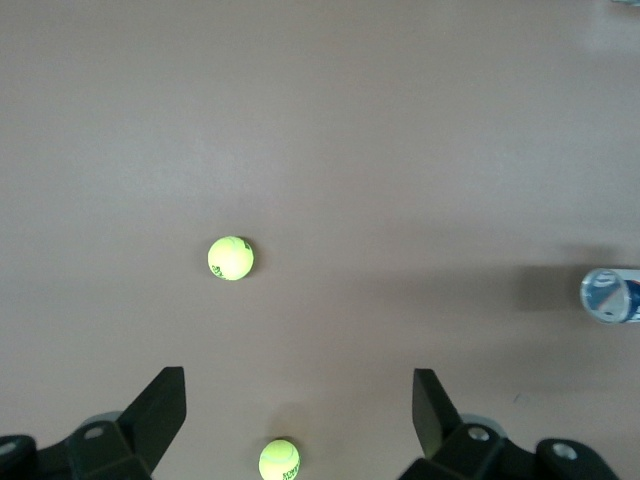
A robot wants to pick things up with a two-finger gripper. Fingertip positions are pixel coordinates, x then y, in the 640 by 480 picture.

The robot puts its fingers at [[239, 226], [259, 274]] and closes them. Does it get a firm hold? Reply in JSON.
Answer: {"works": false, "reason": "slips"}

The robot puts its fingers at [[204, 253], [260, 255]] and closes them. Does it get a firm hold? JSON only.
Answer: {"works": true}

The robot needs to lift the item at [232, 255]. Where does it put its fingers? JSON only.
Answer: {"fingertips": [[215, 234], [249, 279]]}

